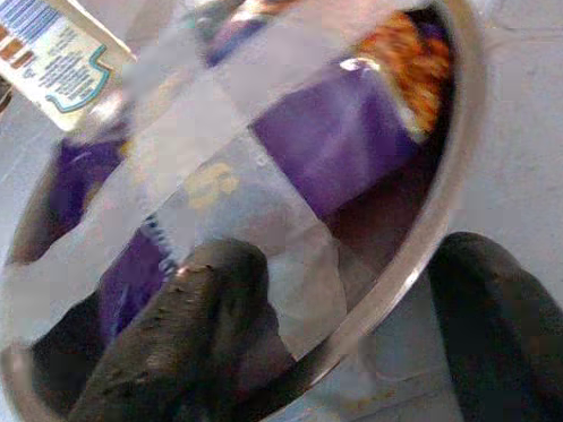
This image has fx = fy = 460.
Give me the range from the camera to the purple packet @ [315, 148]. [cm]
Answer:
10.3 centimeters
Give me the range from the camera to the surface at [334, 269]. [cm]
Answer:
9.9 centimeters
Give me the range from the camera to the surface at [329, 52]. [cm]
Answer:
10.5 centimeters
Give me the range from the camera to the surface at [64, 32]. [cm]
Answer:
23.1 centimeters
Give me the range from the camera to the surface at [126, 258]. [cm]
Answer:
12.3 centimeters
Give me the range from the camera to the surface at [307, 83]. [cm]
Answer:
10.6 centimeters
